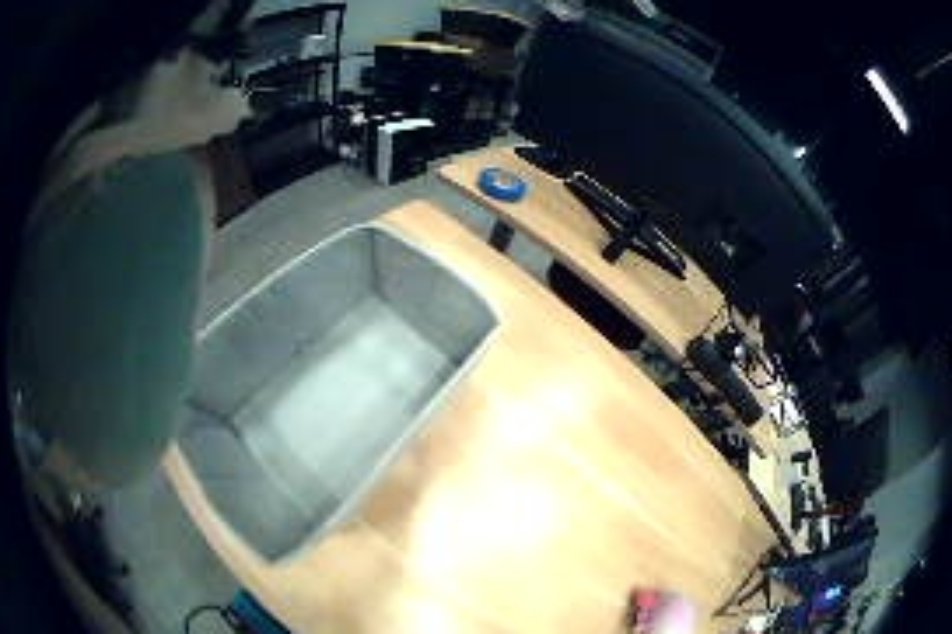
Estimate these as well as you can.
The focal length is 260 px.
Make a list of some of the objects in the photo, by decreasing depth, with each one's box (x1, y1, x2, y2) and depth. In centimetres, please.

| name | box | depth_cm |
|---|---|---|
| blue tape roll | [480, 168, 528, 203] | 57.7 |
| black monitor stand | [567, 172, 686, 280] | 51.3 |
| gray fabric storage bin | [178, 224, 497, 560] | 34.3 |

